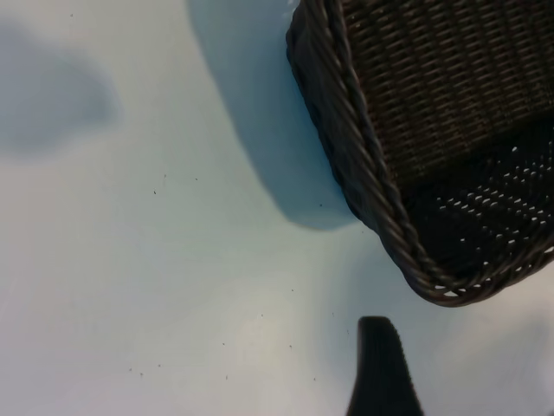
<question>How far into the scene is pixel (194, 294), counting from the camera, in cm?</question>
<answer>24.8 cm</answer>
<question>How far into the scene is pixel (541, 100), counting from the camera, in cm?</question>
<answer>31.5 cm</answer>
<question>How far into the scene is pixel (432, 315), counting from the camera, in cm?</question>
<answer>31.4 cm</answer>
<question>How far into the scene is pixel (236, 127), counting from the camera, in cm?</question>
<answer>25.0 cm</answer>
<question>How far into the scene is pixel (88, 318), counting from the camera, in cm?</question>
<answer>22.8 cm</answer>
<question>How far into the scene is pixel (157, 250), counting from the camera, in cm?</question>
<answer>23.8 cm</answer>
